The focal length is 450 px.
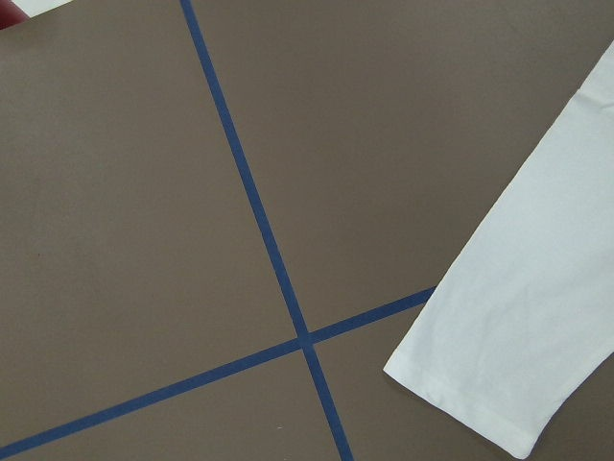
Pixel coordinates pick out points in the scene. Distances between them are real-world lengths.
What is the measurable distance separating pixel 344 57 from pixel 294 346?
268 mm

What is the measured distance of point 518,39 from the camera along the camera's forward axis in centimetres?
40.7

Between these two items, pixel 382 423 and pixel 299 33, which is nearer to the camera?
pixel 382 423

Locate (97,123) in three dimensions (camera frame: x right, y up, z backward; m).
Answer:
(-0.202, 0.105, -0.428)

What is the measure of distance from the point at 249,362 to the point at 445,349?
0.543ft

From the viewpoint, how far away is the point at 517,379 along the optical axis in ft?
1.193

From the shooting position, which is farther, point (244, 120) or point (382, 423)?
point (244, 120)

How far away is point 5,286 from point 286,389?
0.906 feet

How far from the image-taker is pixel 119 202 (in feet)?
1.359

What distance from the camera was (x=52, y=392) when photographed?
1.288 ft

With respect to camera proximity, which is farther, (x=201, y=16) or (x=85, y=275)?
(x=201, y=16)

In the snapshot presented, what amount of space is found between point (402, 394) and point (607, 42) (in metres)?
0.363

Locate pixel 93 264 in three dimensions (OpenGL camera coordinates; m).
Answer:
(-0.195, -0.029, -0.407)

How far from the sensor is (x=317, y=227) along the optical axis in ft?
1.300

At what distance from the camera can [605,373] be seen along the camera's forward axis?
14.18 inches

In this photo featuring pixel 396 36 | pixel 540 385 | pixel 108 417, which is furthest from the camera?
pixel 396 36

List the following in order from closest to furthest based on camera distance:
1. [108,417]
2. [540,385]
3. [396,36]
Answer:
[540,385] → [108,417] → [396,36]

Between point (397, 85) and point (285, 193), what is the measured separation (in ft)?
0.469

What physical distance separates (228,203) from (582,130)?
1.048ft

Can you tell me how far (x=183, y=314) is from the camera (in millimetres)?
394

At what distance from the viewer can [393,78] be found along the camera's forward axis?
41.1 cm

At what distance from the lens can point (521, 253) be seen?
1.241ft

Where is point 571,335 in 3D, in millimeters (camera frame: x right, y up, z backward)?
(217, -84, -366)
